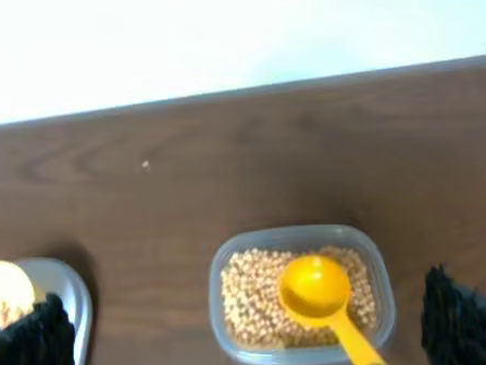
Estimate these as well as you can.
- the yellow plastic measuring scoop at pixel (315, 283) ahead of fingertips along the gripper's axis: 0.20 m
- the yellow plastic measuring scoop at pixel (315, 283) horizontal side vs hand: right
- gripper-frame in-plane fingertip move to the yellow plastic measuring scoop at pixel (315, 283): 0.08 m to the right; 0.15 m down
